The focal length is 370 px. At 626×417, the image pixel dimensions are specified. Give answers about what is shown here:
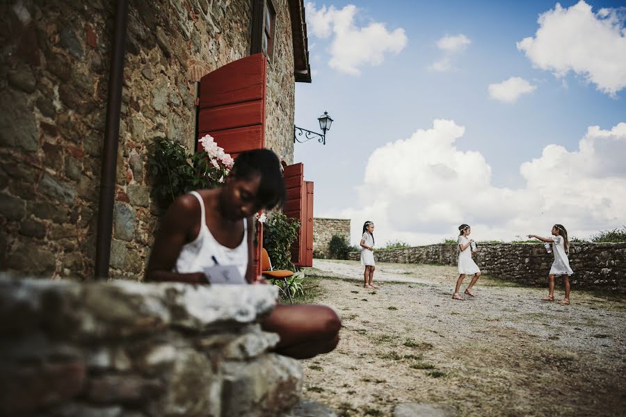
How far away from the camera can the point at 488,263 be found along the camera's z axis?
36.7ft

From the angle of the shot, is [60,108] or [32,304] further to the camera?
[60,108]

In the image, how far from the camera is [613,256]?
838cm

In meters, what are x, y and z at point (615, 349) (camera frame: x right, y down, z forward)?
(3.12, 1.45, 3.78)

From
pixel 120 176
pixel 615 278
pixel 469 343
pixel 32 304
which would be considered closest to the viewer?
pixel 32 304

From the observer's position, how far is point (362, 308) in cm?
529

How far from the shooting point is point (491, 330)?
4.37 meters

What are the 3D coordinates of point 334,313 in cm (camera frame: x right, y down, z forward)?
(9, 45, 156)

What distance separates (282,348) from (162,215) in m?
2.43

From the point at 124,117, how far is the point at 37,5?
92cm

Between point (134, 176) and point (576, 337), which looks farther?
point (576, 337)

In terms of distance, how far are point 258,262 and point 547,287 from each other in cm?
840

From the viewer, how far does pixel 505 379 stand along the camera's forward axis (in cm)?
269

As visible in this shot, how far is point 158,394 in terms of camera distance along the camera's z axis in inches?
34.7

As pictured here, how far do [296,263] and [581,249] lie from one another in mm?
6978

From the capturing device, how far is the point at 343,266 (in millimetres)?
11805

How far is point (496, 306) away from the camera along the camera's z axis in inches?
239

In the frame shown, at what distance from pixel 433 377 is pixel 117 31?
3523 mm

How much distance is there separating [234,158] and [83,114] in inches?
62.8

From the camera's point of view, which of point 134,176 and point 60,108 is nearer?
point 60,108

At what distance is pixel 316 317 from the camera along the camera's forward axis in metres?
1.51

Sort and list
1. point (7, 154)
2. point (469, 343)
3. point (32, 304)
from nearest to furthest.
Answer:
point (32, 304) < point (7, 154) < point (469, 343)

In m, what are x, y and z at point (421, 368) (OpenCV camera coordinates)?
(0.85, 1.26, 2.88)
